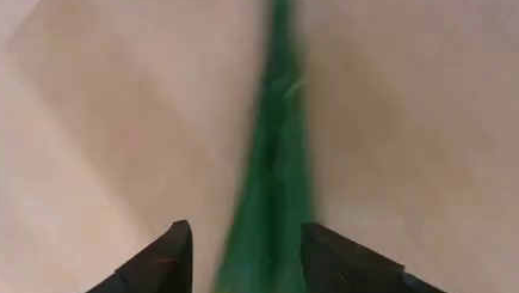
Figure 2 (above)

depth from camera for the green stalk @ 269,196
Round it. 15 cm
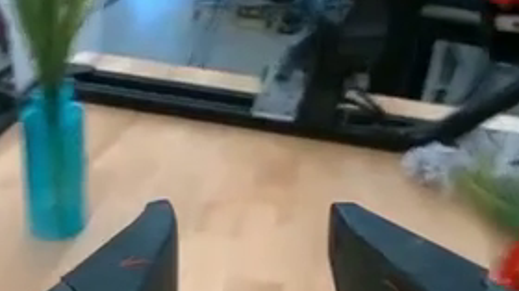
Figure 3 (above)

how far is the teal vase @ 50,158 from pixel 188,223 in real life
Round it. 15 cm
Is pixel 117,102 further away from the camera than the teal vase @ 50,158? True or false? true
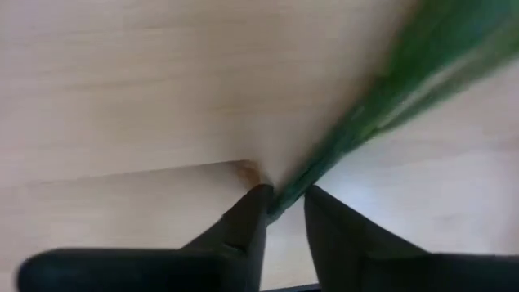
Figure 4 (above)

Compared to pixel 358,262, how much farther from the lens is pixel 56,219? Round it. 4 cm
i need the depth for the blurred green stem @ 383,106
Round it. 8 cm
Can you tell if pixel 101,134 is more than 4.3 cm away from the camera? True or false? true
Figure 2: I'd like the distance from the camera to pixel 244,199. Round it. 15 cm
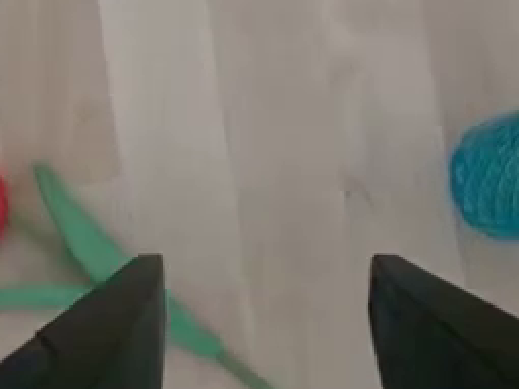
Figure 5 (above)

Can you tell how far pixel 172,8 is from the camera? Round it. 28 cm
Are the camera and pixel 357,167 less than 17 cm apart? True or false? false
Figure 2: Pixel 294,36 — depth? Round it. 13 cm
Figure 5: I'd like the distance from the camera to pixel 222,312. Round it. 28 cm
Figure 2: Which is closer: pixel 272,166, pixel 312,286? pixel 312,286
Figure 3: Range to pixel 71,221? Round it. 53 cm
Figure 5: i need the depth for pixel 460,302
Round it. 9 cm
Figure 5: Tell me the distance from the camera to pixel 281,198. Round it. 29 cm
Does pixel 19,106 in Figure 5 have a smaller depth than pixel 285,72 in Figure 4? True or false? false
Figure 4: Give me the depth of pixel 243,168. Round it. 9 cm
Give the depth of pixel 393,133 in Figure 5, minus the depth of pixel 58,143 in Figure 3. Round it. -20 cm
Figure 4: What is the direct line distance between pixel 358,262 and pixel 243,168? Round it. 5 cm
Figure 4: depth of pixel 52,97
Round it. 7 cm
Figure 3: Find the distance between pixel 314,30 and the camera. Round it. 72 cm
